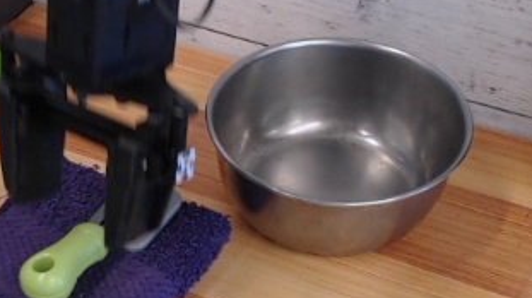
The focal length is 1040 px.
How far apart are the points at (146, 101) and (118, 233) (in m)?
0.05
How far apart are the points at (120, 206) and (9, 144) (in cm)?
6.2
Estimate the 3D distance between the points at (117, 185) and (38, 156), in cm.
6.0
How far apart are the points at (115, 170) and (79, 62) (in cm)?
4.2
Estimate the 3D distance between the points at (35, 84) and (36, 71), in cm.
0.6
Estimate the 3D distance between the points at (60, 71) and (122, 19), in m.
0.03
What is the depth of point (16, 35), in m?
0.42
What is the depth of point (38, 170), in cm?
43.5
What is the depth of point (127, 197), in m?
0.38
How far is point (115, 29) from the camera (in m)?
0.38
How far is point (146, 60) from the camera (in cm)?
39.7
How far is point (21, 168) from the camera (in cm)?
42.6
